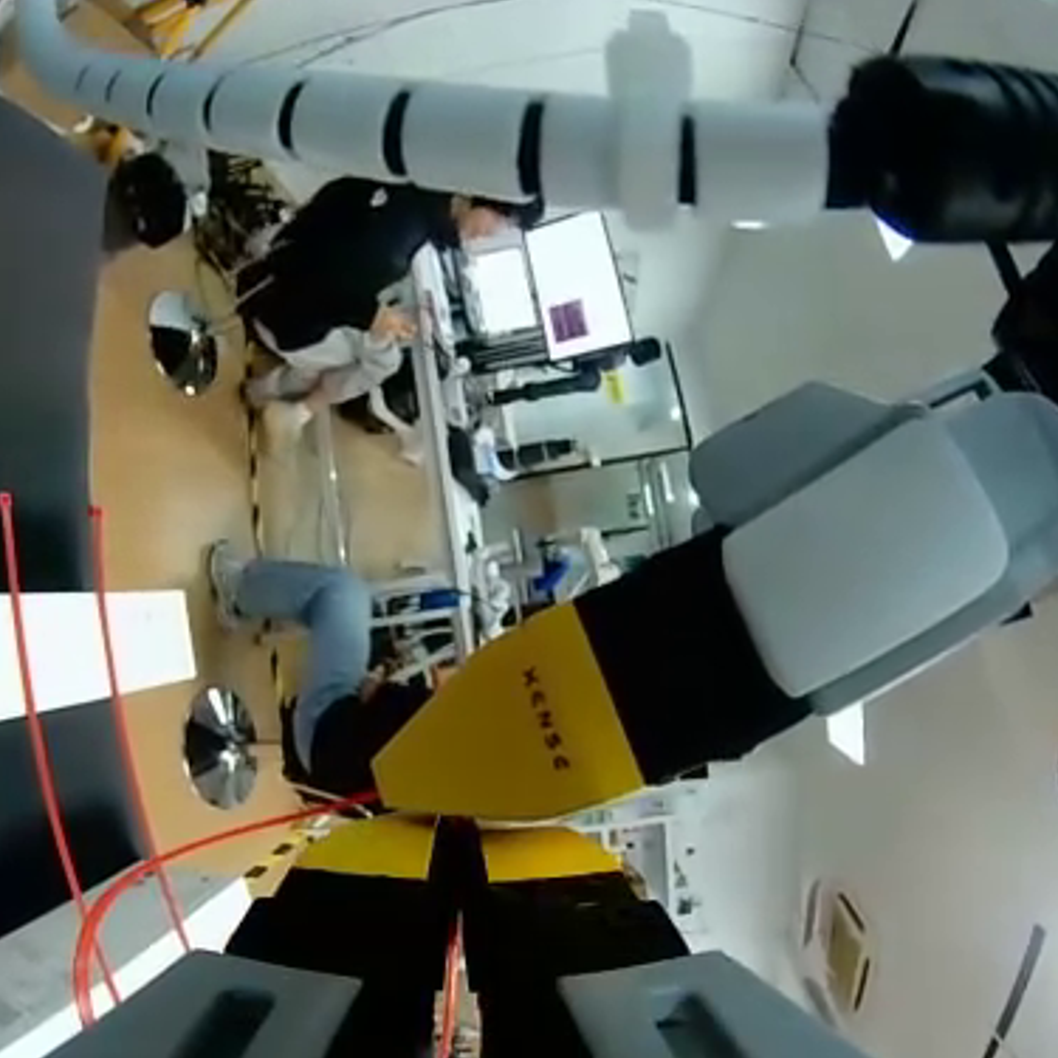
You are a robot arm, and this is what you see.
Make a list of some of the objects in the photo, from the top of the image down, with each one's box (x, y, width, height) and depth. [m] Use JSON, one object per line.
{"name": "computer monitor", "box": [525, 212, 107, 149], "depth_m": 2.168}
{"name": "computer monitor", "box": [468, 245, 71, 91], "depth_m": 2.272}

